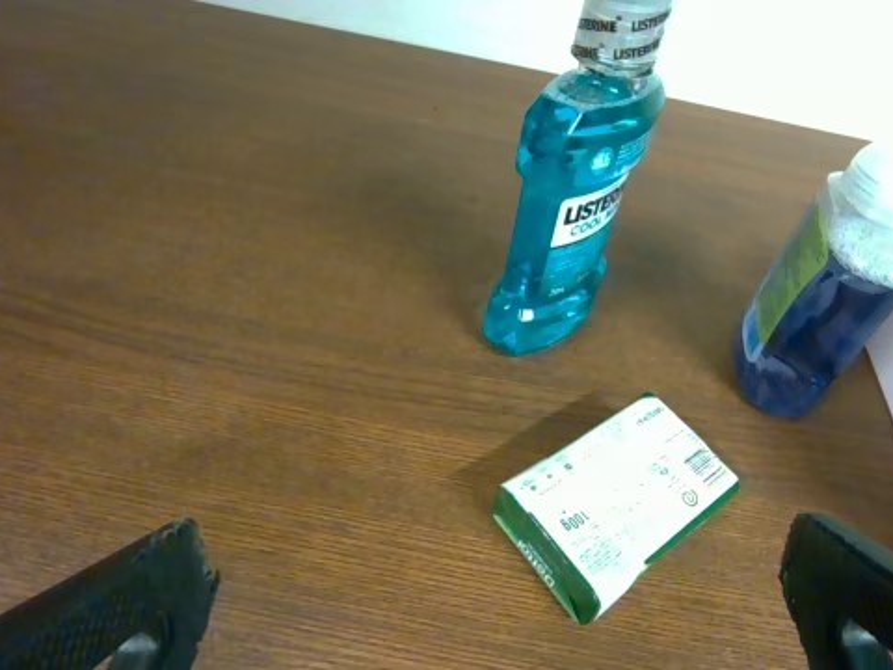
Is the claim 'the green-white soap box at column 614, row 503 is not on the left side of the photo' correct?
[A] yes
[B] no
Answer:
[A] yes
If the image were wrongly displayed as its mirror image, which way would one look from the blue mouthwash bottle at column 570, row 205 to find the dark blue spray bottle at column 839, row 289, right or left?
[A] right
[B] left
Answer:
[B] left
Counting sideways only, which of the dark blue spray bottle at column 839, row 289 or the blue mouthwash bottle at column 570, row 205 sits farther from the left side of the frame?
[A] the dark blue spray bottle
[B] the blue mouthwash bottle
Answer:
[A] the dark blue spray bottle
If this image were split down the middle into two tiles, which tile would lack the part of the green-white soap box at column 614, row 503, left or right?
[A] left
[B] right
Answer:
[A] left
